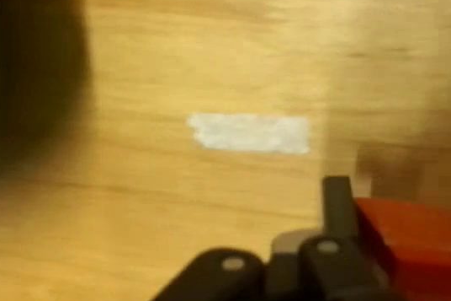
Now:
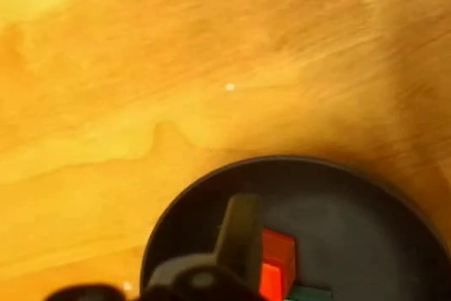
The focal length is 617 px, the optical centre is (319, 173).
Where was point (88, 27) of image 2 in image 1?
out of view
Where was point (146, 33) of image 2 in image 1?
out of view
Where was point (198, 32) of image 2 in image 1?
out of view
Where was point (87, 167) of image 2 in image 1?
out of view
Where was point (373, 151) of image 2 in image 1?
out of view
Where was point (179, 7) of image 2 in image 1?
out of view
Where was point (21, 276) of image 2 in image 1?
out of view
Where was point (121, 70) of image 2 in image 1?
out of view
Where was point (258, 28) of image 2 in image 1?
out of view
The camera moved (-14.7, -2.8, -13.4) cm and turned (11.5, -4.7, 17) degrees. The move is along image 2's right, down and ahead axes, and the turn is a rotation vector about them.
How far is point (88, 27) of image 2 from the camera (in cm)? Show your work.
Same point in image 1: out of view, so can't triangulate
Estimated depth ≈ 36.0 cm
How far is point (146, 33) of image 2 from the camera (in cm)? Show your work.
Same point in image 1: out of view, so can't triangulate
Estimated depth ≈ 35.3 cm
